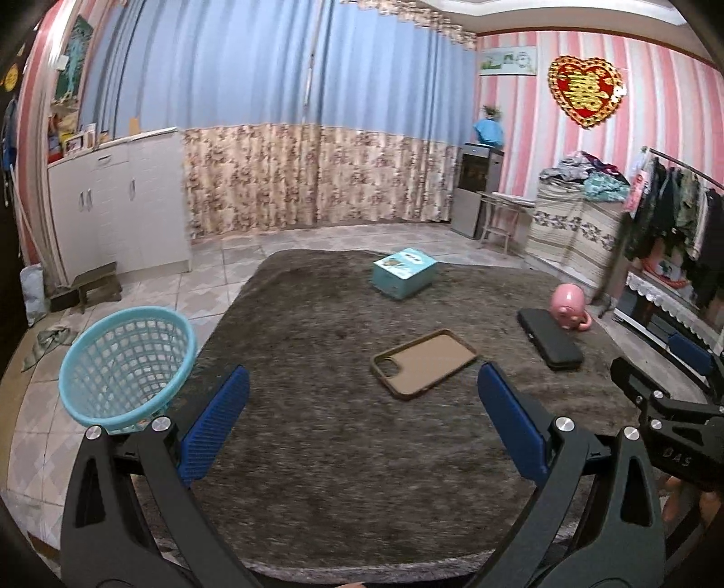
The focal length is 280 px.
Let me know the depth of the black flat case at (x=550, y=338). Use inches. 15.2in
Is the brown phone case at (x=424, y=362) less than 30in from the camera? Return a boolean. True
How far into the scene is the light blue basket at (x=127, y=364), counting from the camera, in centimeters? 37.2cm
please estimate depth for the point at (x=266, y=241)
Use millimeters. 2159mm
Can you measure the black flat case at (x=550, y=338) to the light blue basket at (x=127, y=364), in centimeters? 75.2cm
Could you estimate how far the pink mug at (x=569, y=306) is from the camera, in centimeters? 42.0cm
